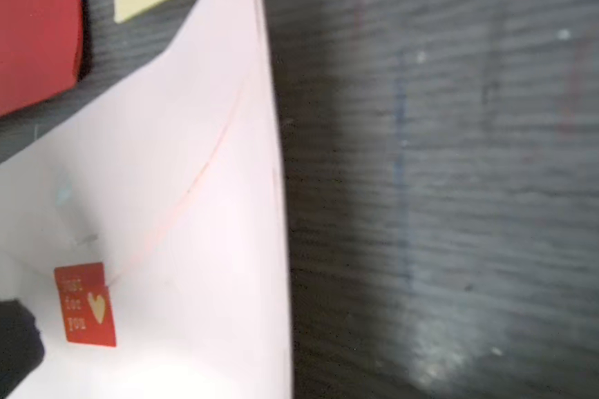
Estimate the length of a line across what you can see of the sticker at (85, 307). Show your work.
Actual size: about 2.5 cm
Opposite edges: (78, 265), (92, 344)
Size in pixels = sqrt((92 - 78)^2 + (344 - 265)^2) = 80 px
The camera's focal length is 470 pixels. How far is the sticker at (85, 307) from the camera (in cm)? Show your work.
Depth = focal length * actual size / size in pixels = 470 * 2.5 / 80 = 14.7 cm
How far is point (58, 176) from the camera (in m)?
0.153
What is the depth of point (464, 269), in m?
0.073
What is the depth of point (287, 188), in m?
0.094
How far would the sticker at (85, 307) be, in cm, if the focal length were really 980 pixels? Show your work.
Depth = focal length * actual size / size in pixels = 980 * 2.5 / 80 = 30.6 cm
